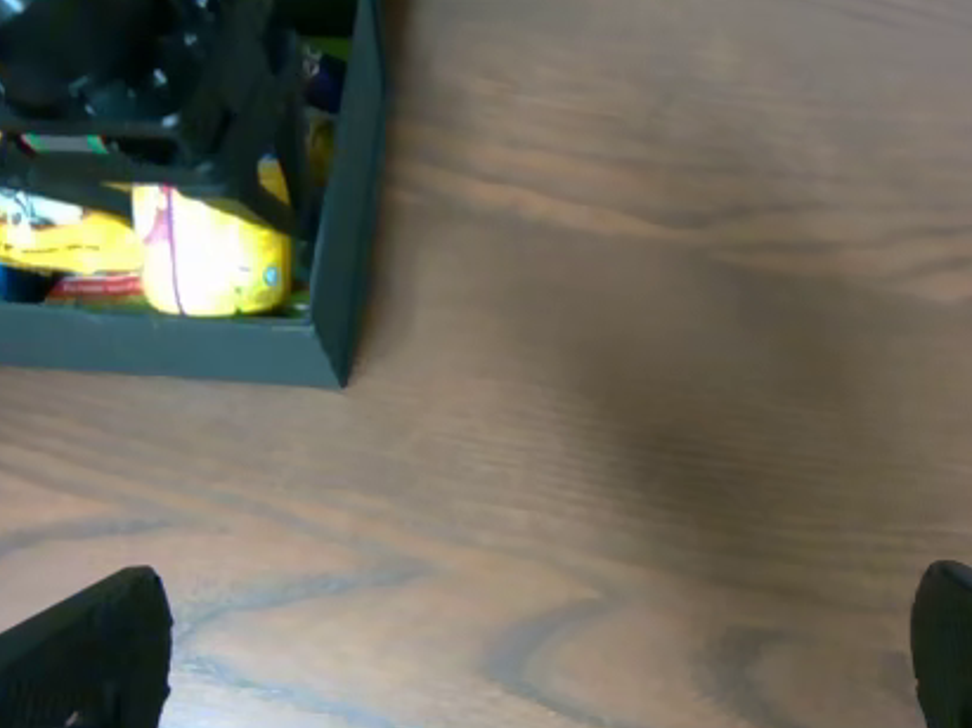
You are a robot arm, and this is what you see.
Which direction, left or right, aligns the end effector with the container near (344, 254)?
[a] right [b] left
[b] left

Tool tip moves 6 in along its heading. Still short of the container near (344, 254) afterwards?
[a] No [b] Yes
[b] Yes

